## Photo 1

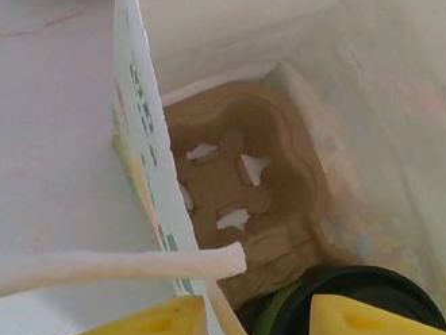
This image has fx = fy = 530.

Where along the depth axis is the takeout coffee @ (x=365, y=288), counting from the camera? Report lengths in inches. 9.3 in.
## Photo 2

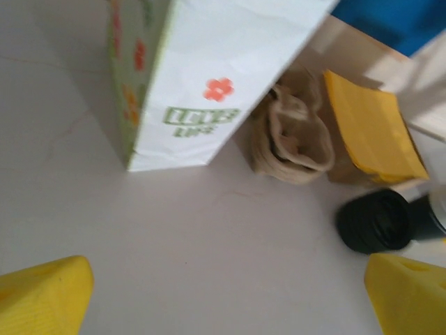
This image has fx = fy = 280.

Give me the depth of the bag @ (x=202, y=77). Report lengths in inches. 8.5 in.
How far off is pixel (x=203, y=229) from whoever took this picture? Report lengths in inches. 13.6 in.
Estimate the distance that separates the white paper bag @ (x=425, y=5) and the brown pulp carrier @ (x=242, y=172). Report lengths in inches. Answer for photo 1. 7.4 in.
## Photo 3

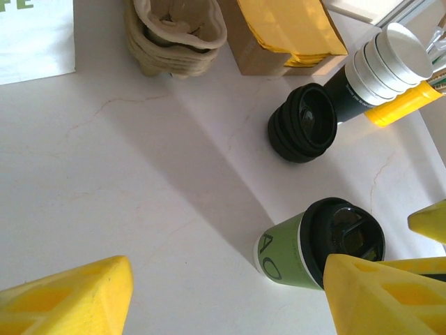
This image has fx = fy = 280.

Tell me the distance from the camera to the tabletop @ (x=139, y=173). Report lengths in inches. 11.9 in.
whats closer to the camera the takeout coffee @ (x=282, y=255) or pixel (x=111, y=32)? The takeout coffee @ (x=282, y=255).
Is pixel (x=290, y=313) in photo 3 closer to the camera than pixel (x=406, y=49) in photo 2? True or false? True.
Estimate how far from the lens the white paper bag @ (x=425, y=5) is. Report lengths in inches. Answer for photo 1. 7.5 in.
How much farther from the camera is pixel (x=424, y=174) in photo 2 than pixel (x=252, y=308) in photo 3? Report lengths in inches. 8.6 in.
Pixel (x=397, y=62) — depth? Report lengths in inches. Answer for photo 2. 22.3 in.
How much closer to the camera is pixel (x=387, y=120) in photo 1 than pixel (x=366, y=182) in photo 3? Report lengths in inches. 8.5 in.
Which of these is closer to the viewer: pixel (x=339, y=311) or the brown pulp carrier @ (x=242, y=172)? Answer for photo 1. Pixel (x=339, y=311).
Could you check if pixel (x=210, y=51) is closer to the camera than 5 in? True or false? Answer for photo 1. False.
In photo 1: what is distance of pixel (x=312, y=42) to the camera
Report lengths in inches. 10.9 in.
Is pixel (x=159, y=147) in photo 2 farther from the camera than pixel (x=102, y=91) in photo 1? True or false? False.
